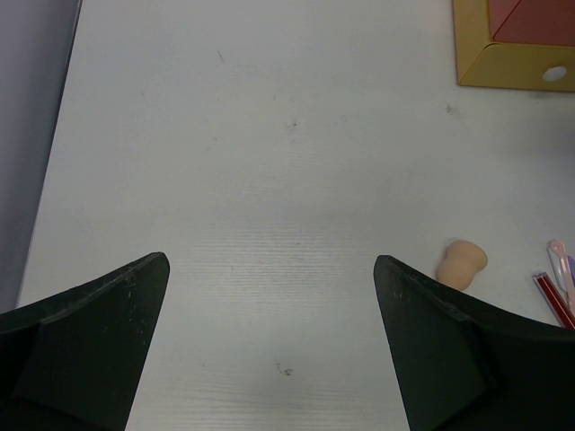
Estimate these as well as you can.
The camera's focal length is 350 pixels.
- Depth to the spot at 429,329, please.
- 3.7 inches.
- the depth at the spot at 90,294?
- 3.8 inches.
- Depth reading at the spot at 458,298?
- 3.7 inches.
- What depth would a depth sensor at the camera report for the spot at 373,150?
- 16.0 inches.
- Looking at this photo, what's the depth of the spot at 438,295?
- 3.8 inches.
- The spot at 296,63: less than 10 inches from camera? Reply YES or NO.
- NO.
